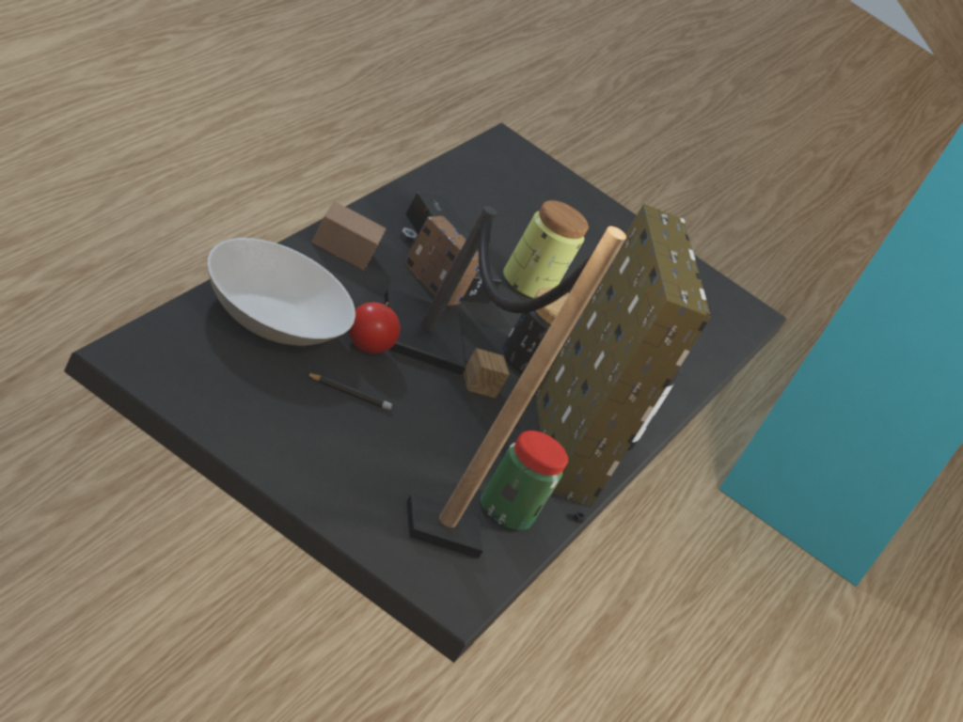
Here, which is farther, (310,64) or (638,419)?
(310,64)

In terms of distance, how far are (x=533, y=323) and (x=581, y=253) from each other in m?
0.396

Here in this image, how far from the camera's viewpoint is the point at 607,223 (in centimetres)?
311.5

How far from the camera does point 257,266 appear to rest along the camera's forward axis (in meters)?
2.537

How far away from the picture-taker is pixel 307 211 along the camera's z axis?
4190 millimetres

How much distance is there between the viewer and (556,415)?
2536 millimetres

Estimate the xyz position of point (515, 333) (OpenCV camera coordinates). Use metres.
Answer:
(0.043, -0.034, 2.651)

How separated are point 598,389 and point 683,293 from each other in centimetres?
15.8

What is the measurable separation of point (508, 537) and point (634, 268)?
349mm

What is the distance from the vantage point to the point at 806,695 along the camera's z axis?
364.3cm

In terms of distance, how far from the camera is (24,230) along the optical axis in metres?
3.690

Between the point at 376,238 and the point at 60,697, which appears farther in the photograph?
the point at 60,697

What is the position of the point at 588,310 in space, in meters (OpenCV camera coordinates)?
(0.128, -0.060, 2.556)

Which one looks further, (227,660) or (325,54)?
(325,54)

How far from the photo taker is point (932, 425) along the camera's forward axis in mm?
3831

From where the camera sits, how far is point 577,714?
3317mm

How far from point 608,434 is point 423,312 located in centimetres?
33.4

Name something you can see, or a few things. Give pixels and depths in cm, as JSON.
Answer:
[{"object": "jar", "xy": [524, 480], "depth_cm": 233.4}]
